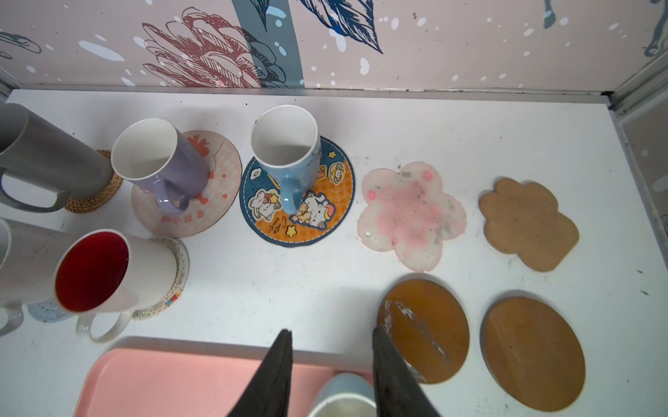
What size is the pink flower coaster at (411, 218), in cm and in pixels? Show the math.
Physical size: about 14.9 cm
Edge pixels: (362, 187), (457, 236)
Size in pixels = sqrt((457 - 362)^2 + (236 - 187)^2) = 107 px
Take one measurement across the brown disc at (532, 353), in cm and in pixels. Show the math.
Physical size: about 10.9 cm
Edge pixels: (497, 380), (569, 326)
Size in pixels = sqrt((569 - 497)^2 + (380 - 326)^2) = 90 px
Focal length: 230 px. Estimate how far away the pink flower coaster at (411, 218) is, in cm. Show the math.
Depth = focal length * physical size / size in pixels = 230 * 14.9 / 107 = 32.0 cm
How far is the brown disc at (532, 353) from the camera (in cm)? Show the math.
Depth = focal length * physical size / size in pixels = 230 * 10.9 / 90 = 27.9 cm
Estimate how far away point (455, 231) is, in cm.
33.1
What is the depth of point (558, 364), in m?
0.267
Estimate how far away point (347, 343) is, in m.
0.295
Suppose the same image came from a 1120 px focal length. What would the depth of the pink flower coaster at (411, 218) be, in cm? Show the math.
Depth = focal length * physical size / size in pixels = 1120 * 14.9 / 107 = 156.0 cm
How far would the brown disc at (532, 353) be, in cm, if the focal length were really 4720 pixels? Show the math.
Depth = focal length * physical size / size in pixels = 4720 * 10.9 / 90 = 571.6 cm
